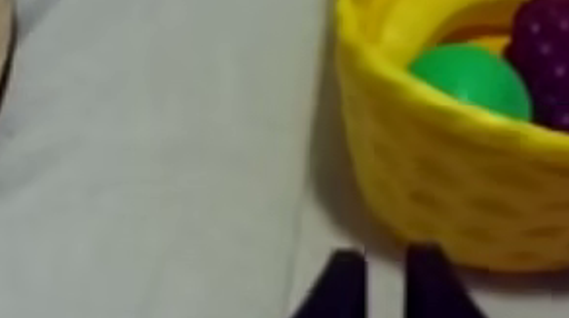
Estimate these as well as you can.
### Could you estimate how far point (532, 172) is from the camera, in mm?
236

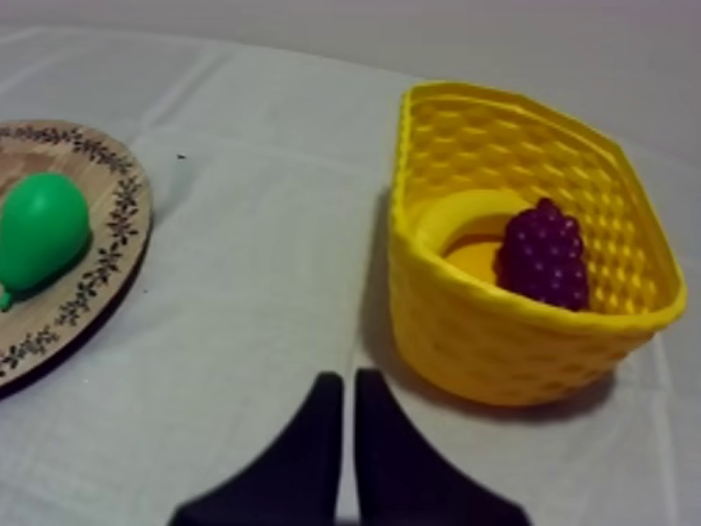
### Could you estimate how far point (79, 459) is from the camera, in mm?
250

